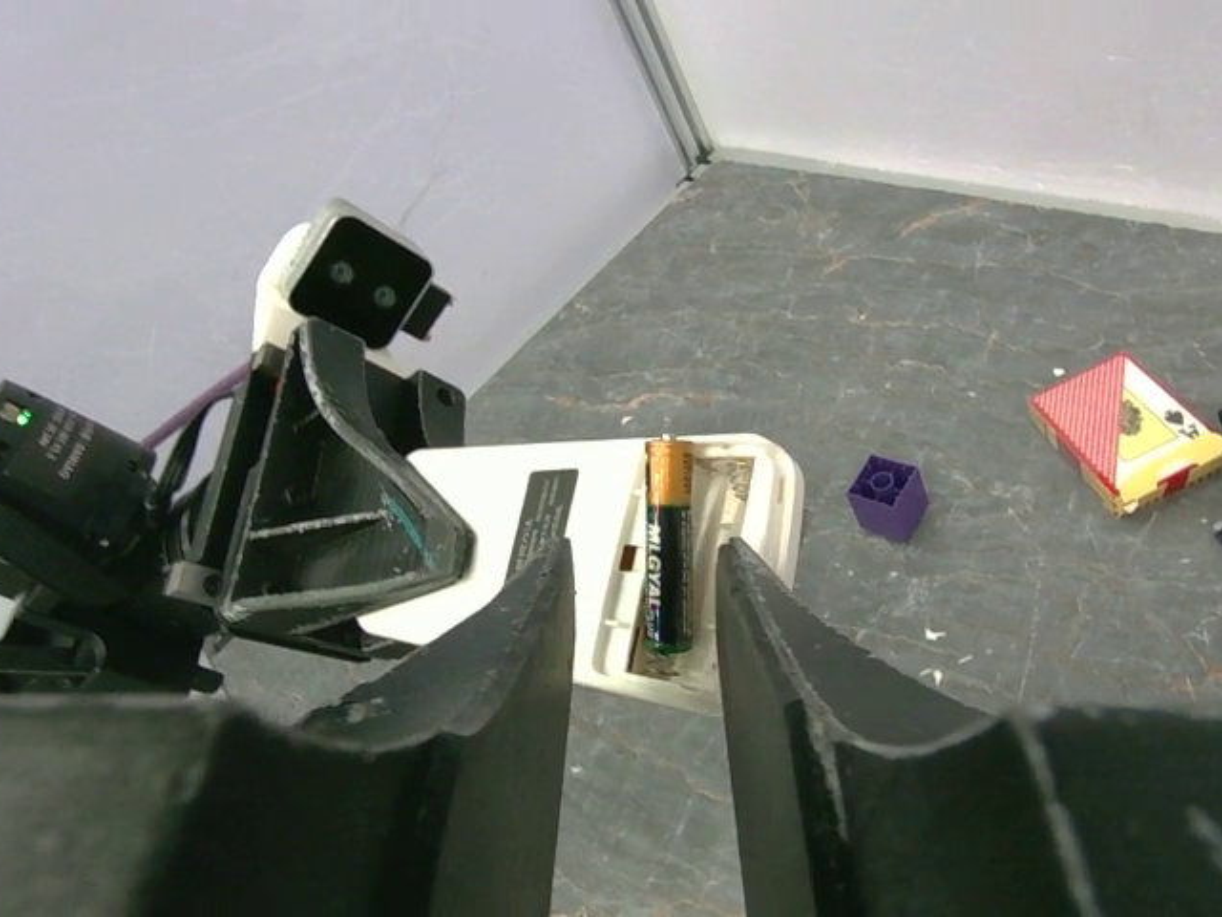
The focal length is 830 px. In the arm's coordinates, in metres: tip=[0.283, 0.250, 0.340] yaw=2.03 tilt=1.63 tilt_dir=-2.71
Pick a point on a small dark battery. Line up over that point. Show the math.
Small dark battery: at (673, 625)
Going straight down, the gripper lands at: (669, 585)
Error right in the picture: about -0.001 m
Error up in the picture: about -0.006 m
Picture right, in the arm's axes = (cos(yaw), sin(yaw)) = (cos(2.03), sin(2.03)) = (-0.443, 0.896)
Picture up, in the arm's axes = (-sin(yaw), cos(yaw)) = (-0.896, -0.443)
Move = error right * picture right + error up * picture up = -0.001 * (-0.443, 0.896) + (-0.006) * (-0.896, -0.443) = (0.006, 0.002) m
Target = tip + move = (0.283, 0.250) + (0.006, 0.002) = (0.289, 0.252) m
Distance to move = sqrt(0.006^2 + 0.002^2) = 0.006 m
Lined up before moving (within 0.02 m)? 0.006 < 0.02, so yes
